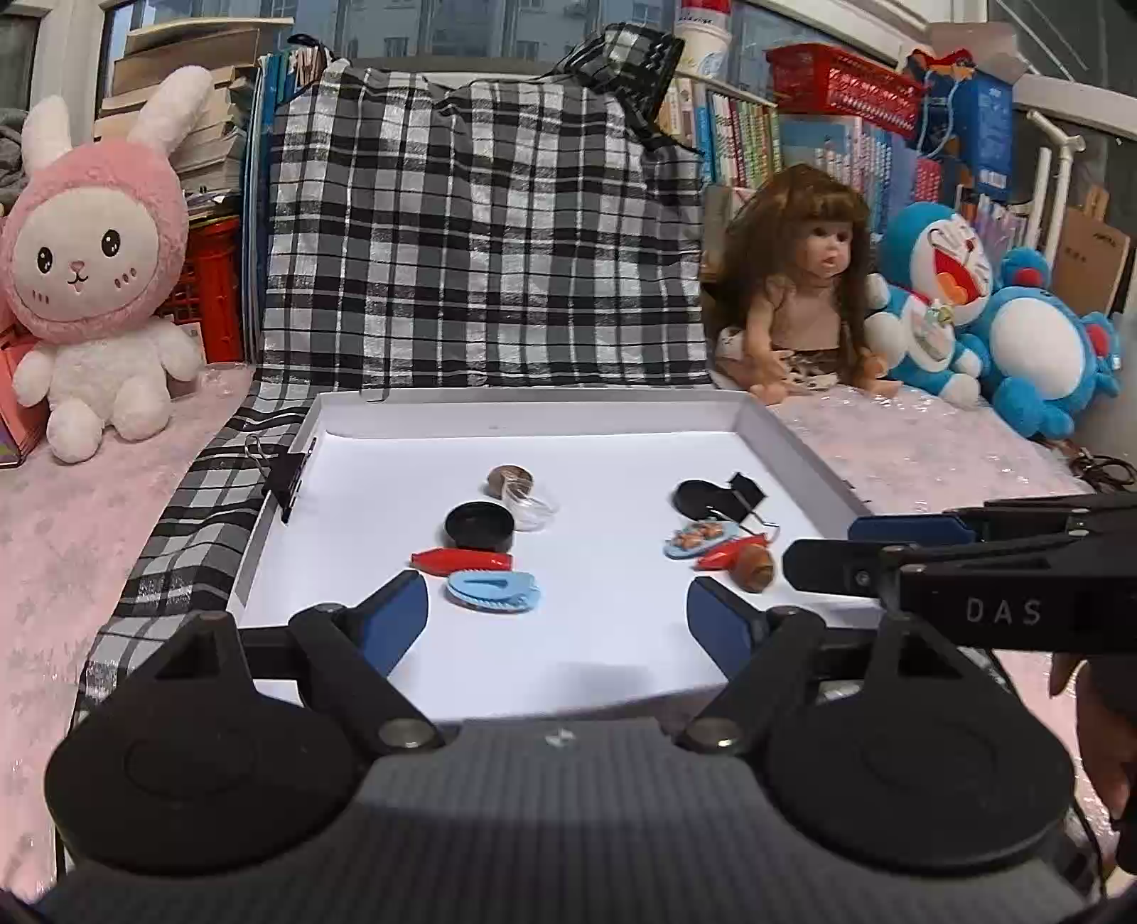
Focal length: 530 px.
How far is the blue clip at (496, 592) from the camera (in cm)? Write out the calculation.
Real span: about 4.1 cm
Opposite edges: (445, 592), (540, 592)
Apparent span = 540 - 445 = 95 px
Depth = focal length * real span / apparent span = 530 * 4.1 / 95 = 22.9 cm
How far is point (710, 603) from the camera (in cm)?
12.7
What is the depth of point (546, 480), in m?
0.307
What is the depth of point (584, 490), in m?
0.303
